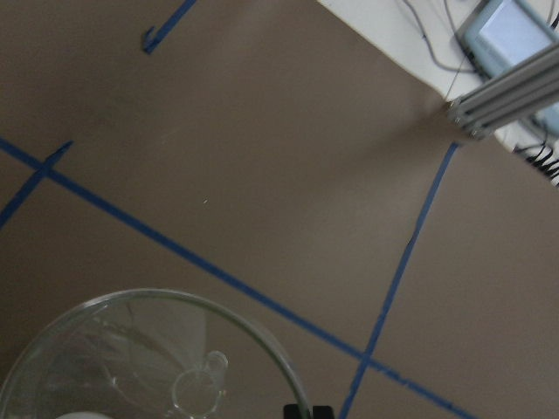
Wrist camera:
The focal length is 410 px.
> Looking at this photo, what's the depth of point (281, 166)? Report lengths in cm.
48.9 cm
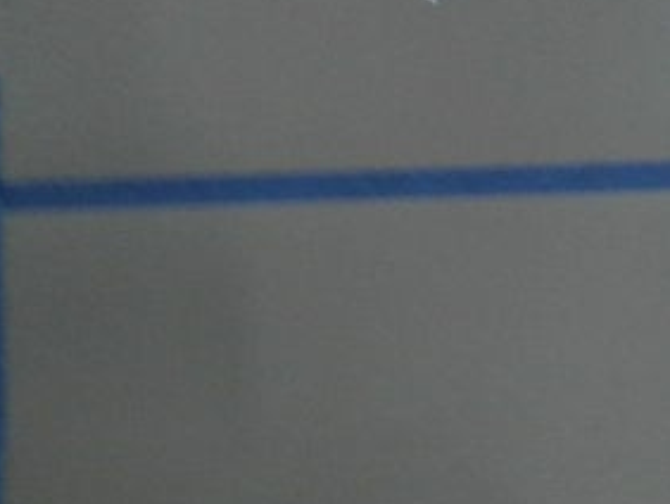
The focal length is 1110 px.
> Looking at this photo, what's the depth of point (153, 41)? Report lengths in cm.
38.5 cm
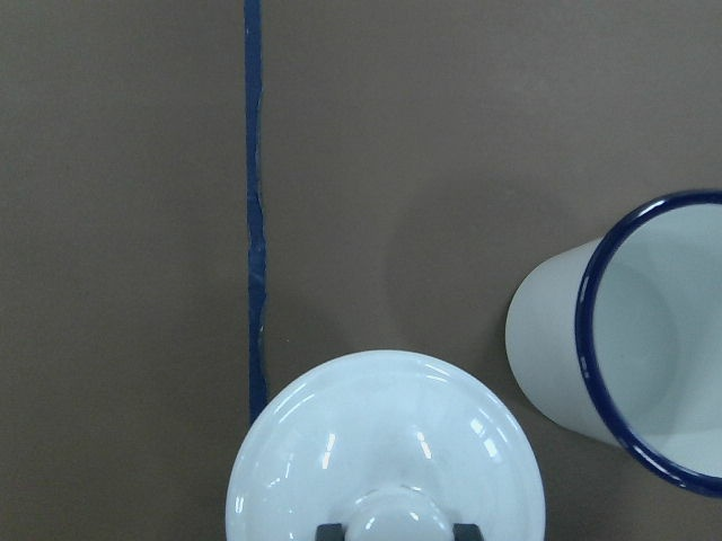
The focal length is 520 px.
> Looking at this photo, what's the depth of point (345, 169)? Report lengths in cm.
28.8 cm
